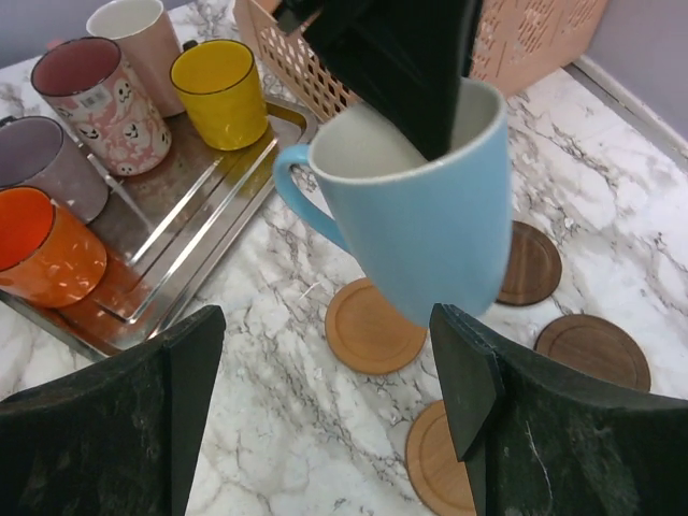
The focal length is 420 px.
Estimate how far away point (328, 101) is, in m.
0.459
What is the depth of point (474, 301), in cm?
20.2
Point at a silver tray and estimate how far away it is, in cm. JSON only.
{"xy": [215, 215], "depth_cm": 44.8}
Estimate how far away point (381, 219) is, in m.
0.163
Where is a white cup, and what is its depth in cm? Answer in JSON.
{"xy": [138, 38], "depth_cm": 42.6}
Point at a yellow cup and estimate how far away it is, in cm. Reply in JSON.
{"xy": [220, 91], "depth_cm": 41.5}
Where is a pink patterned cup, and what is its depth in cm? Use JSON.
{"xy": [91, 108], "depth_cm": 39.4}
